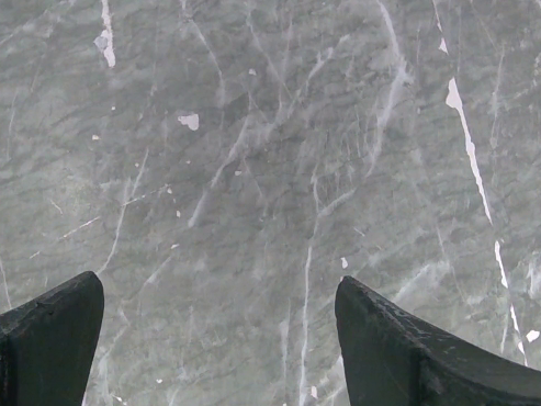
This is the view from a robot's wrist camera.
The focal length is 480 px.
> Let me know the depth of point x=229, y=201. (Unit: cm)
30.6 centimeters
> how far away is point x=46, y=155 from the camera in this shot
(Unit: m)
0.301 meters
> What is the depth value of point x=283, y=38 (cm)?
32.9 centimeters
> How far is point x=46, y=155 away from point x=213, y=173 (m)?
0.110 meters
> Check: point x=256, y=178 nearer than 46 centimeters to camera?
yes
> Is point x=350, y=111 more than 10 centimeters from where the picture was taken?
yes
